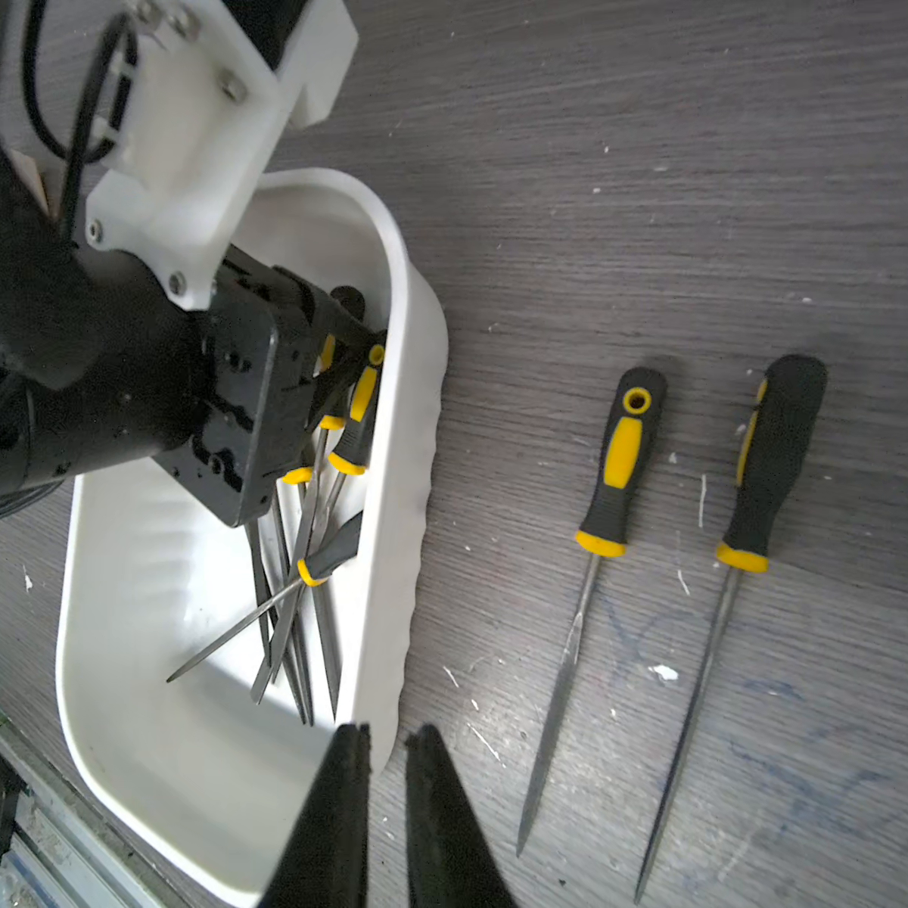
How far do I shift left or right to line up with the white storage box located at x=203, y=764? Left: 3.6 inches
